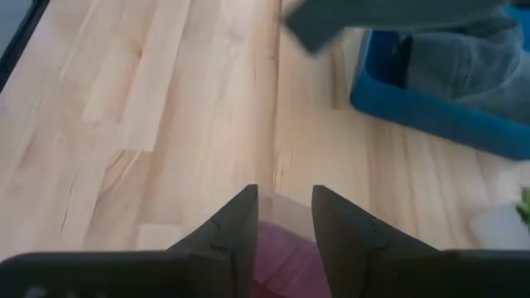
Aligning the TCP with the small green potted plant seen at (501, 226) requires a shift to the right.
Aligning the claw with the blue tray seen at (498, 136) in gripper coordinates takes 0.250 m right and 0.033 m down.
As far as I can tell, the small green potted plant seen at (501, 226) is 0.258 m from the camera.
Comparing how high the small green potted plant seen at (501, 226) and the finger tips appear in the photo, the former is lower.
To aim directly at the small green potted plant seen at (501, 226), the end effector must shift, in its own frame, down.
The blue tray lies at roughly 0.294 m from the camera.
